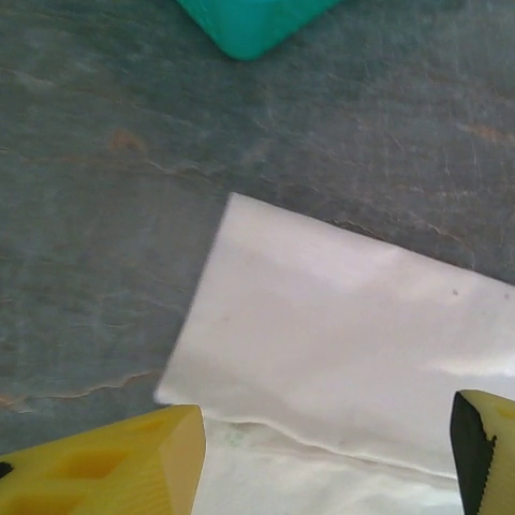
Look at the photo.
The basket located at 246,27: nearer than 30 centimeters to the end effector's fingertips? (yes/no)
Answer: yes
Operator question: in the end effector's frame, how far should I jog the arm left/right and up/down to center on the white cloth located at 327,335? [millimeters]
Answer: right by 1 millimeter and down by 77 millimeters
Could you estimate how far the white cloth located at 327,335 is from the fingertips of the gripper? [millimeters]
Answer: about 155 millimeters
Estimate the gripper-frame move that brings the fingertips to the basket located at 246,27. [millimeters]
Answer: left by 44 millimeters, up by 86 millimeters, forward by 184 millimeters
